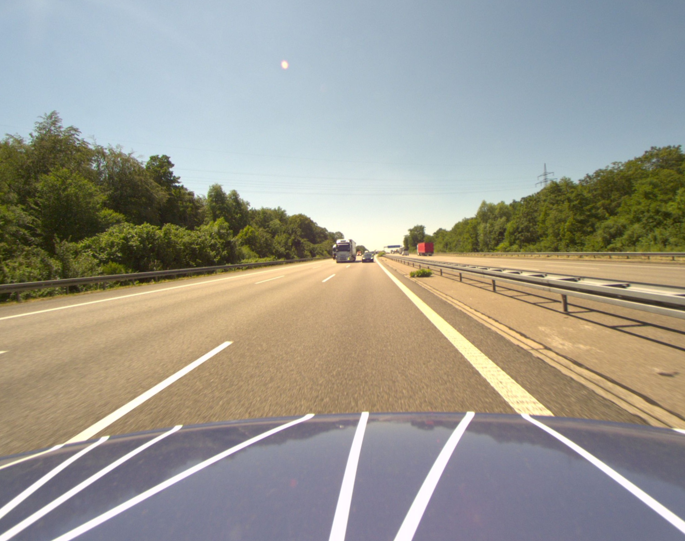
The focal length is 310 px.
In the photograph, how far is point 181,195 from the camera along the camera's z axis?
70.0m

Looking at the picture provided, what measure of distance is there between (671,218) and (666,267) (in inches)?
503

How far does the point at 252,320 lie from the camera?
833 cm

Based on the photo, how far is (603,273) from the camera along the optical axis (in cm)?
1534

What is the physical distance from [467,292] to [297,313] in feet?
21.2

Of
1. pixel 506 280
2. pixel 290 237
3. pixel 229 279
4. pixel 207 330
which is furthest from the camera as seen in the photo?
pixel 290 237

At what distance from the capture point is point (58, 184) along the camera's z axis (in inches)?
1491

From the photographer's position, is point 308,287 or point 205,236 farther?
point 205,236

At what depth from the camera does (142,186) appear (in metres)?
54.3

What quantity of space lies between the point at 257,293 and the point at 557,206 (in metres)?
42.8

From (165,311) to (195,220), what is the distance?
75281 mm

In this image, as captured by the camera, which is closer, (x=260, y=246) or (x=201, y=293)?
(x=201, y=293)

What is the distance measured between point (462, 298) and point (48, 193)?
48733mm

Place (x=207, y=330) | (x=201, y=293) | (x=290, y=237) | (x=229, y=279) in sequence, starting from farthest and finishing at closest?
(x=290, y=237)
(x=229, y=279)
(x=201, y=293)
(x=207, y=330)

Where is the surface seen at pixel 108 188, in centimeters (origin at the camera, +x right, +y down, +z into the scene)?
(-3850, -1370, 5430)

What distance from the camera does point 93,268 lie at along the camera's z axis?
21.2 m

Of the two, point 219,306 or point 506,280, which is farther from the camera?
point 219,306

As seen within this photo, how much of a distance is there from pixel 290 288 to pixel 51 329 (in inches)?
334

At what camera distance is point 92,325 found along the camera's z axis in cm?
863

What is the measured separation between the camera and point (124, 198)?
53.0m

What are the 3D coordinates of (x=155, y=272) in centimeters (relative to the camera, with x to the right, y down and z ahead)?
(-1411, 14, 2495)

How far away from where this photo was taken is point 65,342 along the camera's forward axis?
6.96 meters

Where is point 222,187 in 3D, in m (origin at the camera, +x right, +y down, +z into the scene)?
(-28.51, -19.99, 76.44)
